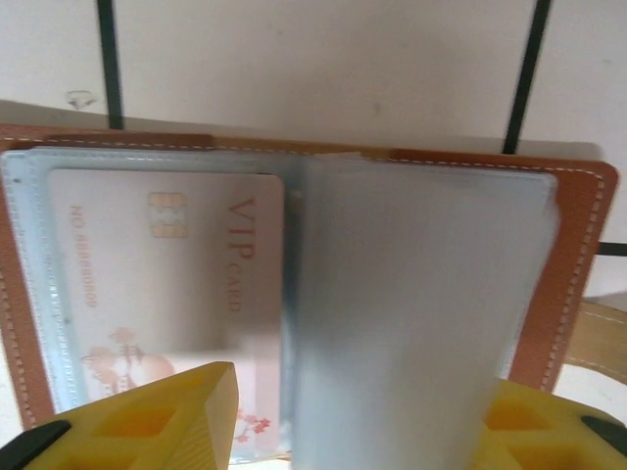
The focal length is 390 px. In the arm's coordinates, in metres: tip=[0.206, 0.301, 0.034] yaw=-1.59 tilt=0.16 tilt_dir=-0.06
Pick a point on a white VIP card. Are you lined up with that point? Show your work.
White VIP card: pixel (170, 254)
Where the gripper would land: (321, 355)
Gap right in the picture ≈ -0.037 m
Gap up in the picture ≈ 0.029 m
Picture right, in the arm's axes = (cos(yaw), sin(yaw)) = (cos(-1.59), sin(-1.59)) = (-0.019, -1.000)
Picture up, in the arm's axes = (-sin(yaw), cos(yaw)) = (1.000, -0.019)
Move = gap right × picture right + gap up × picture up = -0.037 × (-0.019, -1.000) + 0.029 × (1.000, -0.019) = (0.030, 0.036) m
Goal = tip + move = (0.206, 0.301) + (0.030, 0.036) = (0.236, 0.337) m
Distance to move = √(0.030² + 0.036²) = 0.047 m
Lined up (within 0.02 m)? 0.047 ≥ 0.02, so no
